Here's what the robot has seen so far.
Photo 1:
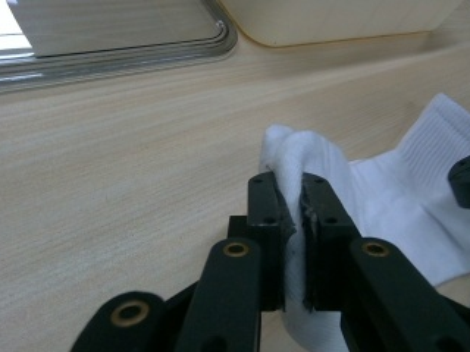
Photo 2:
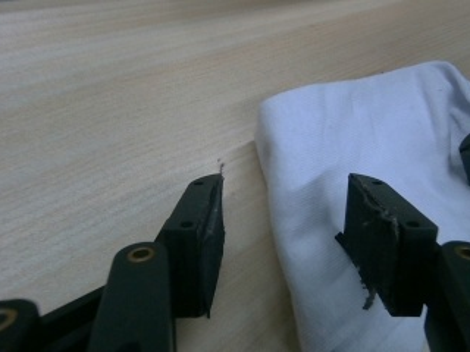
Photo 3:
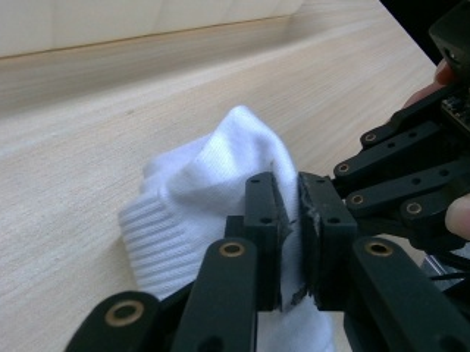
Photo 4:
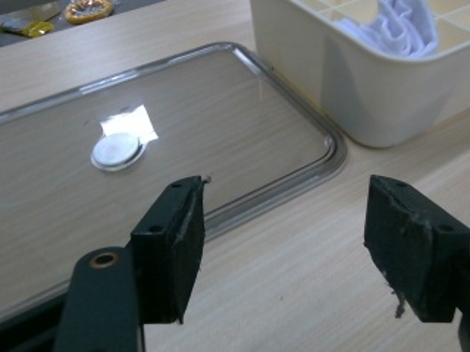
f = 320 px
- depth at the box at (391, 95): 18.8 cm.
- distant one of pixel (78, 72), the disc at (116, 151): Pixel (78, 72).
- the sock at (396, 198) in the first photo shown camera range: 19.6 cm.
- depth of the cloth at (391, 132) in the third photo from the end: 12.7 cm.
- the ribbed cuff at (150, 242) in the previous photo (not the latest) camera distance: 9.6 cm.
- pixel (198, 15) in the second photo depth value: 15.1 cm.
